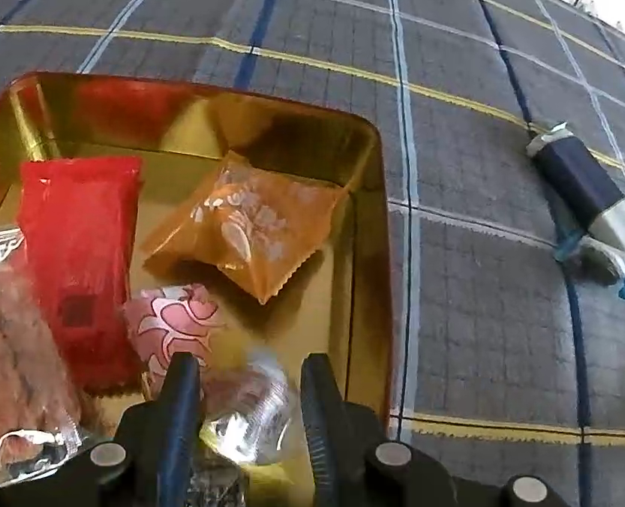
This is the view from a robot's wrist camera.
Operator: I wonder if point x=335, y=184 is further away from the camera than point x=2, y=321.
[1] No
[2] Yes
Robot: [2] Yes
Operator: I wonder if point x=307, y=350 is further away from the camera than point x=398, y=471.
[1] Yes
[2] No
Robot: [1] Yes
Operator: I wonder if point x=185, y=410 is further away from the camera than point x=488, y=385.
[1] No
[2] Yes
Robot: [1] No
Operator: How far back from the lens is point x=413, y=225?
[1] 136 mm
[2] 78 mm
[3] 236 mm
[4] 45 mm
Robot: [3] 236 mm
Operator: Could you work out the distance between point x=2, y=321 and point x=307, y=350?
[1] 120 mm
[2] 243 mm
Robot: [1] 120 mm
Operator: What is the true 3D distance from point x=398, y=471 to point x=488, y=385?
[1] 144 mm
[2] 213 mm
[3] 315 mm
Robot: [1] 144 mm
